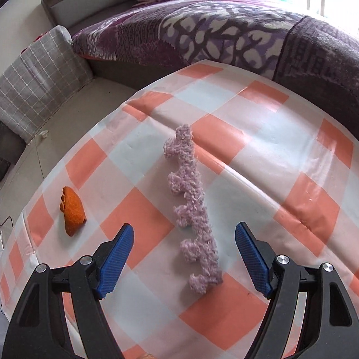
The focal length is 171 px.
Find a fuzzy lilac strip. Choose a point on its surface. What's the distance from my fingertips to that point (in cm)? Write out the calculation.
Where the fingertips would meet: at (184, 227), depth ≈ 13.1 cm
Fuzzy lilac strip: at (192, 210), depth ≈ 13.0 cm
Forward = object depth - fingertip depth = 13.0 - 13.1 = -0.1 cm
Right of the fingertips ≈ 0.6 cm
Down from the fingertips ≈ -1.4 cm
Straight-line distance = √(forward² + right² + down²) = √((-0.1)² + 0.6² + (-1.4)²) = 1.5 cm
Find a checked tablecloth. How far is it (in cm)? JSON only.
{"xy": [285, 193], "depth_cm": 12.3}
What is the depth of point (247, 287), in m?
0.109
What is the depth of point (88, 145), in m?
0.197
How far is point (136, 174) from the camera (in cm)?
16.2
